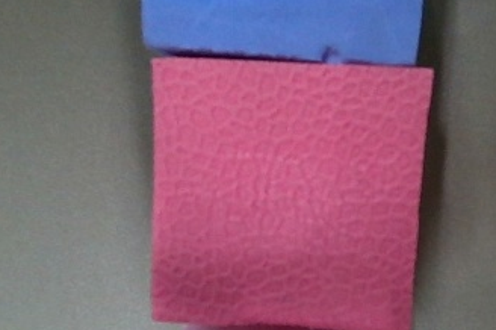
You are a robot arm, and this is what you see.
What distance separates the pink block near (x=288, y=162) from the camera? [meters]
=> About 0.130 meters.
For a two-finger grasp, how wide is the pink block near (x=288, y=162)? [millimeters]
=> About 59 millimeters.
